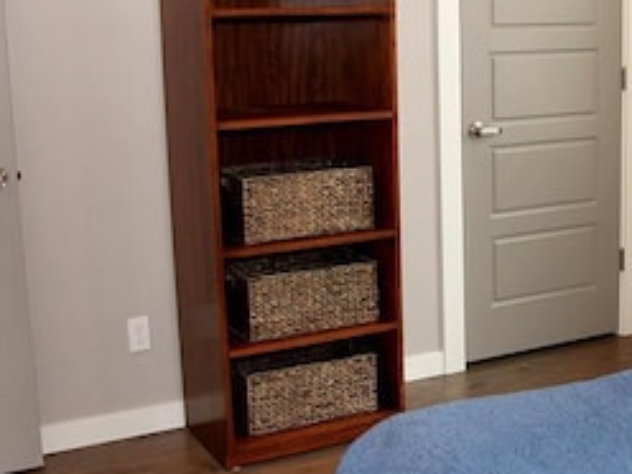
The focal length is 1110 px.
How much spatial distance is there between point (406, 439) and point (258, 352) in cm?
160

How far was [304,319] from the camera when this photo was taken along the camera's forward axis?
3784mm

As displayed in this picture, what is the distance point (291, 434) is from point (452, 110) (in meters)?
1.37

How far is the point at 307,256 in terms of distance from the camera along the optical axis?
3.98 meters

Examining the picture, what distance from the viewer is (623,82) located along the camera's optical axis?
4.57m

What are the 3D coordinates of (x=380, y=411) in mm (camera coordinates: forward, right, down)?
(3962, 233, 614)

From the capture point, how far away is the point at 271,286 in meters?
3.71

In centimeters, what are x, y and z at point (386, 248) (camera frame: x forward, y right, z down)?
(391, 25, 4)

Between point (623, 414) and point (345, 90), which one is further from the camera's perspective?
point (345, 90)

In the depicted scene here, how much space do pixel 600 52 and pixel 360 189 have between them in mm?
1374

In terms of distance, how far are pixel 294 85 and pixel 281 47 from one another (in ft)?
0.47

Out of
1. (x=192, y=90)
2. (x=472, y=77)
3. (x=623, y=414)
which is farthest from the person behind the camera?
(x=472, y=77)

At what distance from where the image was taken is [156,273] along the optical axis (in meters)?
3.97

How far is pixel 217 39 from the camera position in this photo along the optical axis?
3884mm

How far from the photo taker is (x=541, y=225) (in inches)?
179

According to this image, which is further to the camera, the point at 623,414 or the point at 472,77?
the point at 472,77

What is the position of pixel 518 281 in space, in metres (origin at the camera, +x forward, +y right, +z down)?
(4.53, 0.83, 0.19)

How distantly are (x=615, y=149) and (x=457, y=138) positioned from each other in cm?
80

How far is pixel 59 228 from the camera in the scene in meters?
3.82

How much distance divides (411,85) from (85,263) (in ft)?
4.36

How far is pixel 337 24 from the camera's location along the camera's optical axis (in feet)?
13.2

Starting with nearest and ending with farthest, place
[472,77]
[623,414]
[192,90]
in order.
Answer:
1. [623,414]
2. [192,90]
3. [472,77]
